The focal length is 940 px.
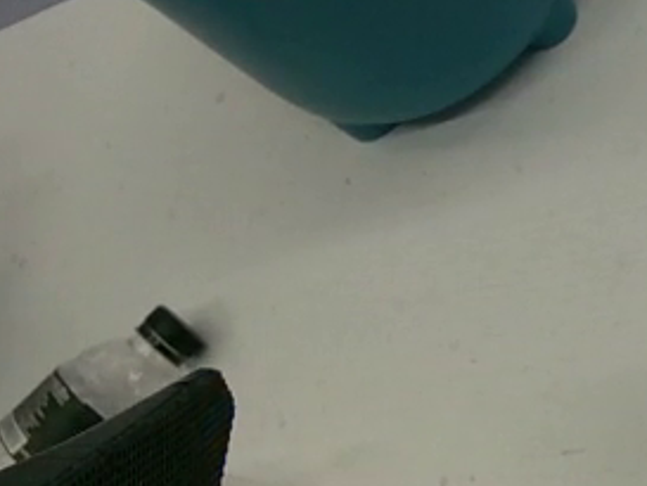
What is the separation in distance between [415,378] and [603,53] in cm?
18.7

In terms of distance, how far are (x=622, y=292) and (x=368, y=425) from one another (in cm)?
13.7

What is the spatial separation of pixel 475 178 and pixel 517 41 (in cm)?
7.2

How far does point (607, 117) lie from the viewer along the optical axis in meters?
0.437

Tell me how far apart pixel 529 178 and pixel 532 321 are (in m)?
0.076

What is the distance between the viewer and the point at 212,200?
584 millimetres

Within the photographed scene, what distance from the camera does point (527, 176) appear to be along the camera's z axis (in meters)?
0.452

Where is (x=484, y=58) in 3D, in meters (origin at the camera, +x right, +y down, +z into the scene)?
(0.077, -0.089, 0.446)

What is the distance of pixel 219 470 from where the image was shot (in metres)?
0.150

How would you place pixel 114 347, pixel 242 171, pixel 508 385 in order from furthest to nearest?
1. pixel 242 171
2. pixel 114 347
3. pixel 508 385

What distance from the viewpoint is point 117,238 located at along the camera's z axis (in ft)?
2.046

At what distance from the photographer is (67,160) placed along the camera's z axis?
0.695 m

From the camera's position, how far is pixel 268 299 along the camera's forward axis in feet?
1.712

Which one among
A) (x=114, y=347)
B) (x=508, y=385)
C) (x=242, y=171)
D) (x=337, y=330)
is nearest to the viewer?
(x=508, y=385)

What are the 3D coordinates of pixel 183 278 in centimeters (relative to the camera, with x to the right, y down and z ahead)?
(-7.9, 2.1, 57.1)

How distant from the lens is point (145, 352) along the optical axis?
20.44 inches

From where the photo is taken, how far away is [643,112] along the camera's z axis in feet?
1.400

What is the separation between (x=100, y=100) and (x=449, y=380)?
381mm

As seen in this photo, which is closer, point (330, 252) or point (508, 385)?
point (508, 385)

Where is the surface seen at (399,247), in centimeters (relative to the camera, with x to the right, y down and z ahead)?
(3.9, 0.2, 48.3)

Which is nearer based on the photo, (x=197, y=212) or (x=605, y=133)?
(x=605, y=133)

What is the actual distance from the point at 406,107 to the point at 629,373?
0.177 m
